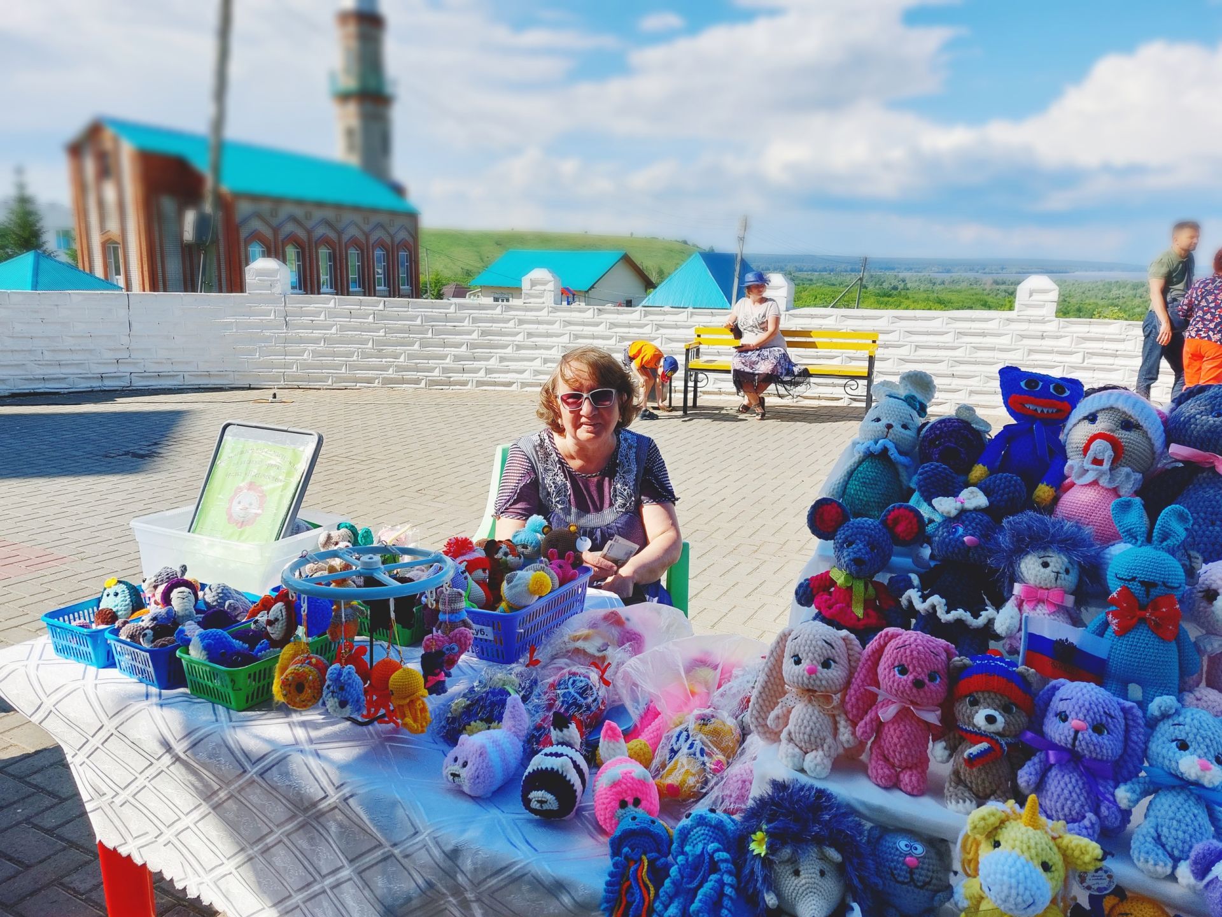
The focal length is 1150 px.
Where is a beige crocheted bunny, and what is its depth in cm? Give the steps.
Position in the image: (807, 696)
Edge pixels: (800, 770), (813, 621)
Span in the image = √((813 - 800)² + (770 - 621)²) = 150 px
Physical span ≈ 21.5 cm
Distance = focal length × physical span / span in the image = 1150 × 21.5 / 150 = 164.8 cm
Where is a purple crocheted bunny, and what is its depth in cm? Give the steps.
Position in the image: (1083, 756)
Edge pixels: (1082, 835), (1084, 681)
Span in the image = √((1084 - 1082)² + (835 - 681)²) = 154 px
Physical span ≈ 20.2 cm
Distance = focal length × physical span / span in the image = 1150 × 20.2 / 154 = 150.8 cm
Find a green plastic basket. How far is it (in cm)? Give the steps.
Position in the image: (241, 679)
Edge pixels: (187, 688), (334, 658)
Span in the image = √((334 - 187)² + (688 - 658)²) = 150 px
Physical span ≈ 25.8 cm
Distance = focal length × physical span / span in the image = 1150 × 25.8 / 150 = 197.8 cm
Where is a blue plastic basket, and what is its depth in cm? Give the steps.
Position in the image: (526, 623)
Edge pixels: (474, 649), (589, 583)
Span in the image = √((589 - 474)² + (649 - 583)²) = 133 px
Physical span ≈ 25.7 cm
Distance = focal length × physical span / span in the image = 1150 × 25.7 / 133 = 222.2 cm
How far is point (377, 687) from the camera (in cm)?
193.6
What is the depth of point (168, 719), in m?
1.971
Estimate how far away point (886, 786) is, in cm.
160.3
